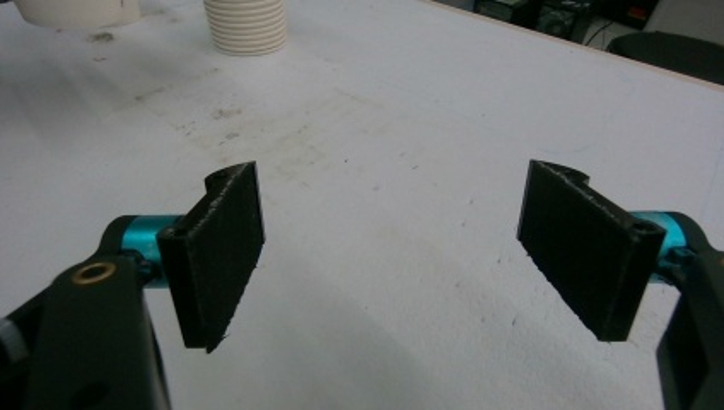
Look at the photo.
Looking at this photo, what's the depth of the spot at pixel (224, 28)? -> 334 millimeters or so.
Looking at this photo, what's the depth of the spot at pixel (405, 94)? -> 303 millimeters or so.
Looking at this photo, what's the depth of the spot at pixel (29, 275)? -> 173 millimeters or so.
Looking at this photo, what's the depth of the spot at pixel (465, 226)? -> 203 millimeters or so.
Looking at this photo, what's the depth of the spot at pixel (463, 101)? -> 298 millimeters or so.
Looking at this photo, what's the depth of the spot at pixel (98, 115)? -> 271 millimeters or so.
